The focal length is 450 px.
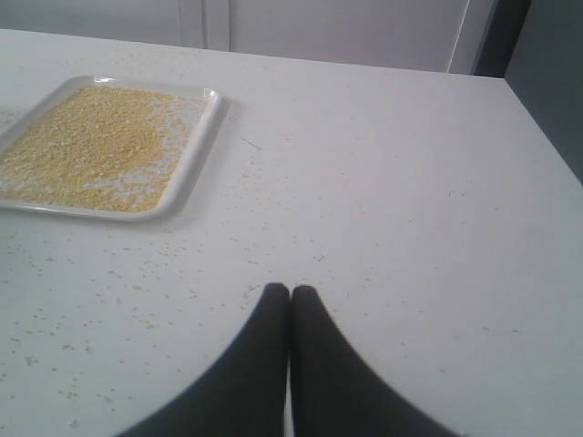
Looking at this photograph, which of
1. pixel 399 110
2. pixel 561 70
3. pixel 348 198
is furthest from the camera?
pixel 561 70

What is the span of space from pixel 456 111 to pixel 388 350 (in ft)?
1.254

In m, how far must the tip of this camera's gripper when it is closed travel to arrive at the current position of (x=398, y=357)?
0.193

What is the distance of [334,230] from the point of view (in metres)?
0.378

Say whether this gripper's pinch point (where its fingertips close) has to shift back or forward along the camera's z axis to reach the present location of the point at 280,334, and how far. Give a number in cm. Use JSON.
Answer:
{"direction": "back", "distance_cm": 3.1}

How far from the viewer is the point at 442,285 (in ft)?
1.108

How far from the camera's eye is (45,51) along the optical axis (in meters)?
0.644

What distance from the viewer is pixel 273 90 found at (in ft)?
1.942

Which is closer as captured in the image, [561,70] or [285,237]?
[285,237]

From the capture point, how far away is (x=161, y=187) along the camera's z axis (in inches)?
16.03

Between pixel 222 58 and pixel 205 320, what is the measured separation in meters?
0.469

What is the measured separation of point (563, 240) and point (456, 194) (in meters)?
0.095

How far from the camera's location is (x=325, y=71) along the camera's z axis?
0.653 metres

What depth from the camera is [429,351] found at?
0.956ft

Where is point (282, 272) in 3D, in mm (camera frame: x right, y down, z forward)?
(-6, 55, 337)

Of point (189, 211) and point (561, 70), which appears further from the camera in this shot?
point (561, 70)

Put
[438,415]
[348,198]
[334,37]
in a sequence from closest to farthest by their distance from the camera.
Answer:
[438,415], [348,198], [334,37]

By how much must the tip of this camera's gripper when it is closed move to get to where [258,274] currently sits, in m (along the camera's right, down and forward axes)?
(-0.023, 0.024, 0.215)

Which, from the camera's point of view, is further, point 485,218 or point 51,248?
point 485,218

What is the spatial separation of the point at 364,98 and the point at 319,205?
0.240 metres

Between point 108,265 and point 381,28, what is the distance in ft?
2.529

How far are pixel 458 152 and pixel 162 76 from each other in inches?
15.23

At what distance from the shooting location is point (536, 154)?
500mm

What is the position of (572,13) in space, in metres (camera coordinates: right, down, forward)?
(0.476, -0.314, 0.762)

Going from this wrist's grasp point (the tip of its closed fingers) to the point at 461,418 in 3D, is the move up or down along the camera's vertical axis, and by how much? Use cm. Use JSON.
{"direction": "down", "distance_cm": 9.3}

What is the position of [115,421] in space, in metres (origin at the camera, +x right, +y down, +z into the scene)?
(-0.094, 0.120, 0.245)

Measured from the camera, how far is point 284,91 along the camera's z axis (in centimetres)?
59.1
